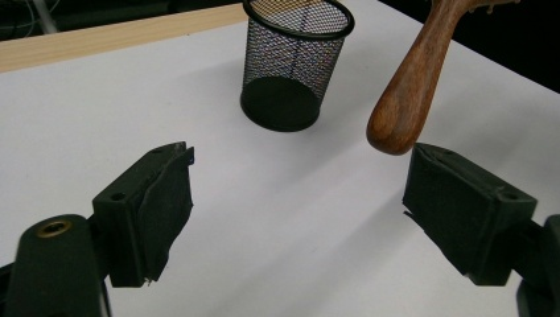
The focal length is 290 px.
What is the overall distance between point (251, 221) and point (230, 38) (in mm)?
259

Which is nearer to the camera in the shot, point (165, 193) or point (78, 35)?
point (165, 193)

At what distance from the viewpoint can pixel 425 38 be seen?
172 millimetres

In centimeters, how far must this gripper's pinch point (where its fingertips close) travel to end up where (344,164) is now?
15.8

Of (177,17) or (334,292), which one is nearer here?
(334,292)

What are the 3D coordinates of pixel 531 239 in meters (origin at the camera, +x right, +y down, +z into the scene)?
(0.059, 0.019, 0.067)

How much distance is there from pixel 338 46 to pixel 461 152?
181 mm

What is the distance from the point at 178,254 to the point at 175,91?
0.169 meters

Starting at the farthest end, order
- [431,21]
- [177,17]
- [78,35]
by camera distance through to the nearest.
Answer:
[177,17], [78,35], [431,21]

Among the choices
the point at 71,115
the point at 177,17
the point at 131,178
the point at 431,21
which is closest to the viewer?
the point at 131,178

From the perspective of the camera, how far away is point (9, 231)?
0.177 meters

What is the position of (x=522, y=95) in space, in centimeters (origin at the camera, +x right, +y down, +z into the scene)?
(34.3, -8.9, 40.2)

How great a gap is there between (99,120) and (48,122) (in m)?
0.038

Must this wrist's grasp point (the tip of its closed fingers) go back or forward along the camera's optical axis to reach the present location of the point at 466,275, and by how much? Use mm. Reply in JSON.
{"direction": "back", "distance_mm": 35}

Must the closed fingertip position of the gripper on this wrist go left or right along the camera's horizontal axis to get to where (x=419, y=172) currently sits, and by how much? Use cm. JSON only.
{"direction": "right", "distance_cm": 3.5}

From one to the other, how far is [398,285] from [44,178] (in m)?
0.261

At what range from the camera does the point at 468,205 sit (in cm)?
7.5

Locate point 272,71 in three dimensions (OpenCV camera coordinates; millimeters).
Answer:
(-6, -71, 233)

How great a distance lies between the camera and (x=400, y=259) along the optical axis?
210 mm

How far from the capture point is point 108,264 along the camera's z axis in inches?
2.75

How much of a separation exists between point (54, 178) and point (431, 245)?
11.25 inches

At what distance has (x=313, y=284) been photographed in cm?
18.8

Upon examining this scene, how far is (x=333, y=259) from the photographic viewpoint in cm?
20.2

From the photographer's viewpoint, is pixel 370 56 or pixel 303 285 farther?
pixel 370 56

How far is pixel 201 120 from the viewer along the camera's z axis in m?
0.267

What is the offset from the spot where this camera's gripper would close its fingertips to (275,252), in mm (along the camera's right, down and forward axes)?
(-13, 63, 86)

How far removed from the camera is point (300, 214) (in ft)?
0.724
